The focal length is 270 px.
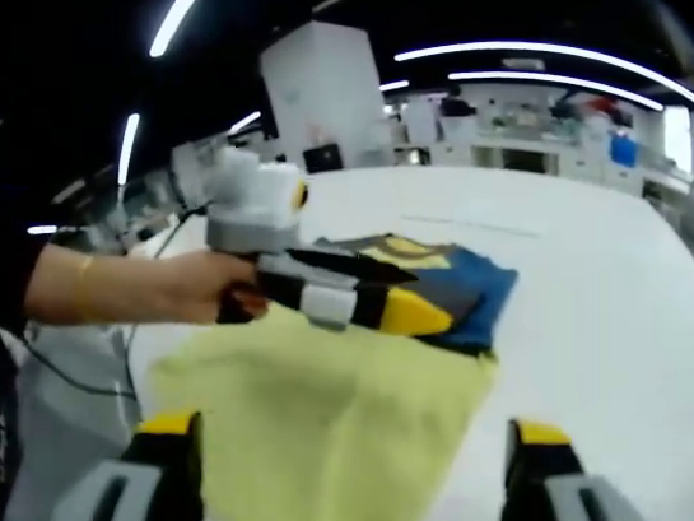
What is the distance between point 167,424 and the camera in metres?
0.07

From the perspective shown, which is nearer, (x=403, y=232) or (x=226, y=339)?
(x=226, y=339)

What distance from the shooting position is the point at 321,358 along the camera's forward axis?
250mm

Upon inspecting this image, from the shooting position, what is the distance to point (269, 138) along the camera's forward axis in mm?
3235

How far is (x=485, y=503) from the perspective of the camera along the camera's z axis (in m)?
0.10

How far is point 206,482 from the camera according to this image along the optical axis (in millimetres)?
140

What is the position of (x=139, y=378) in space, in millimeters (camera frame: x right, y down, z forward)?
(-298, 156, 269)

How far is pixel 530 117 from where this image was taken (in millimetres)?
4243

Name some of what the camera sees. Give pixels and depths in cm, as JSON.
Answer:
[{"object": "folded garment", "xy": [466, 283], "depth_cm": 29.9}, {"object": "yellow cloth", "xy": [325, 417], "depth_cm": 18.9}]

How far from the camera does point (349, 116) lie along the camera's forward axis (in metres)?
2.80

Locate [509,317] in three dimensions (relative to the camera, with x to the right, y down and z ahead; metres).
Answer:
(0.173, 0.056, 0.242)

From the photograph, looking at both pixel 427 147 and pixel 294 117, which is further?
pixel 294 117

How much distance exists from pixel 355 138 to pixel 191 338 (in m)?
3.00

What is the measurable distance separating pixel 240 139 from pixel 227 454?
6.22 meters

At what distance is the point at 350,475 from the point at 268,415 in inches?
3.72

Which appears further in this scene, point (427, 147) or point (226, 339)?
point (427, 147)

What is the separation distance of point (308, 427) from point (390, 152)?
3324 millimetres

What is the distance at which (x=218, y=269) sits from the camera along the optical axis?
171 mm
